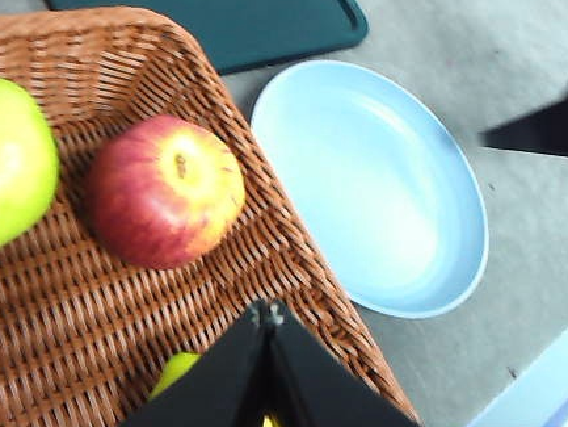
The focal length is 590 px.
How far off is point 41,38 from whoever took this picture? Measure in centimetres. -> Approximately 29.4 centimetres.
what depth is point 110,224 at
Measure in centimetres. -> Approximately 27.4 centimetres.
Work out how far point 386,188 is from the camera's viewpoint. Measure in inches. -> Approximately 18.0 inches.
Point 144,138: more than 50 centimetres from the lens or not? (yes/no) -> No.
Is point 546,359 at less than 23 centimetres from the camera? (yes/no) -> No.
